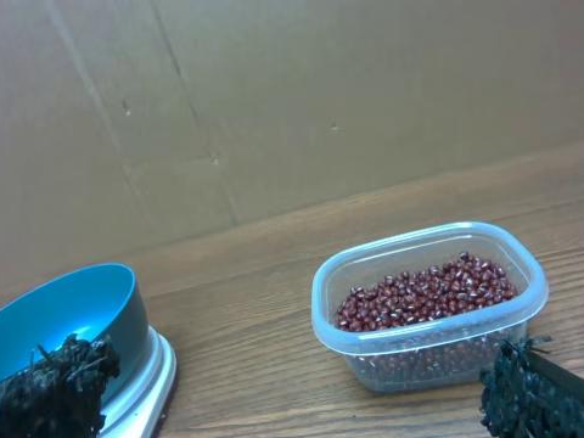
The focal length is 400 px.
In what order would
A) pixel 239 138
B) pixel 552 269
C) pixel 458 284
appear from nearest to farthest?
pixel 458 284, pixel 552 269, pixel 239 138

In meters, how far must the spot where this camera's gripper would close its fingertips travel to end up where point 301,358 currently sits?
0.272

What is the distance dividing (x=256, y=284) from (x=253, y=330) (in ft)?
0.278

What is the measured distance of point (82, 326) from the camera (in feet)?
1.359

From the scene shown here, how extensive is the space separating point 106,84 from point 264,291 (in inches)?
15.32

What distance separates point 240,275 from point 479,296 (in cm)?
30.6

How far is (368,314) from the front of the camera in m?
0.312

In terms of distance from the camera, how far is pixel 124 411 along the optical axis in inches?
12.51

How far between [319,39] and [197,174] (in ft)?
0.901

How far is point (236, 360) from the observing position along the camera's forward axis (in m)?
0.375

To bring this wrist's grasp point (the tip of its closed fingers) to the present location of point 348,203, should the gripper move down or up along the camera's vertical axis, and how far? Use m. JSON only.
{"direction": "up", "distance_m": 0.058}

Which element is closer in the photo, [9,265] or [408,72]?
[408,72]

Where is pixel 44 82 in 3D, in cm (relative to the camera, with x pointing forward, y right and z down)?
(58.7, -36.5, -20.2)

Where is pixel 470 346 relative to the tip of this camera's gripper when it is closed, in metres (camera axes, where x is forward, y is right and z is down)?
(0.155, 0.112, 0.048)

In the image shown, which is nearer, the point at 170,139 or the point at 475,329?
the point at 475,329

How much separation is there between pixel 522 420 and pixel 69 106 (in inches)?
26.73

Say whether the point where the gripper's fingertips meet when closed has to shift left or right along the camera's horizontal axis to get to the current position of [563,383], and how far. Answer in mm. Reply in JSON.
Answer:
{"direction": "right", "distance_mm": 48}

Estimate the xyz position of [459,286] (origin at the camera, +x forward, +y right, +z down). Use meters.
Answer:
(0.306, 0.131, 0.053)

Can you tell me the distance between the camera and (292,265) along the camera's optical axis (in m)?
0.496

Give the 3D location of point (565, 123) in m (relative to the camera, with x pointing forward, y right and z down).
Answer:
(0.564, 0.402, -0.141)

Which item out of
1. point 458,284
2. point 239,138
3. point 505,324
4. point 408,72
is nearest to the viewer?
point 505,324

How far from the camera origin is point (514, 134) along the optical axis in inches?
22.67

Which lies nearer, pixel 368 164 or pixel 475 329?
pixel 475 329

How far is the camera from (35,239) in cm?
70.2

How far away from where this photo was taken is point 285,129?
0.595 m

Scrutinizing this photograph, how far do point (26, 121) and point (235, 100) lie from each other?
1.077 ft

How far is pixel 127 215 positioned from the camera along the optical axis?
0.673m
